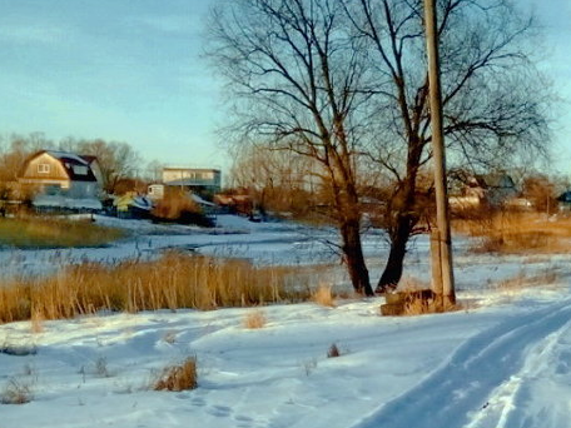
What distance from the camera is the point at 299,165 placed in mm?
22724

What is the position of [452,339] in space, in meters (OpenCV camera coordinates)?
(2.26, 1.72, 11.09)

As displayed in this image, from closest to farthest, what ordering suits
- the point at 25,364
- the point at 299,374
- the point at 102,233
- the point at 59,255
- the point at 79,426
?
the point at 79,426 → the point at 299,374 → the point at 25,364 → the point at 59,255 → the point at 102,233

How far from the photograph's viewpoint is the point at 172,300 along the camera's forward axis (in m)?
18.8

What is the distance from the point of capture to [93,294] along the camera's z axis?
750 inches

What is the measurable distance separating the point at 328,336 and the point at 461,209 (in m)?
10.7

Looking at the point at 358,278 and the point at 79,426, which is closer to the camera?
the point at 79,426

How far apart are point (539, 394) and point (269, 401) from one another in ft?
8.27

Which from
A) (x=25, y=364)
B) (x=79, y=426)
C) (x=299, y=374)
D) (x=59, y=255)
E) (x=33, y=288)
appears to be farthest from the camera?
(x=59, y=255)

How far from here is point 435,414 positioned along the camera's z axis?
701 centimetres

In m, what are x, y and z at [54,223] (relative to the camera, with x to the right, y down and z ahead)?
(-12.89, 0.51, 51.55)

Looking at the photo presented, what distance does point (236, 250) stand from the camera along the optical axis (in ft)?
111

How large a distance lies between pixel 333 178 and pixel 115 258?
842 centimetres

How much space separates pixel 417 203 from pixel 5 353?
1144 cm

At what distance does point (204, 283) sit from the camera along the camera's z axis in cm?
1907

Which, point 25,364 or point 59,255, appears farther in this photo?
point 59,255

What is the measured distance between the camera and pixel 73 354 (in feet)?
41.5

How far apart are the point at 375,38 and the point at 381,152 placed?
298 cm

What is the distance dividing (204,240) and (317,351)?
3931cm

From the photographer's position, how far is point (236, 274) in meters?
20.4

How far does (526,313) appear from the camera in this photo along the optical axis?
14.1m

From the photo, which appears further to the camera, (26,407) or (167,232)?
(167,232)

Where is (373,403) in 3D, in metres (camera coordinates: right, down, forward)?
(0.79, 1.69, 7.39)
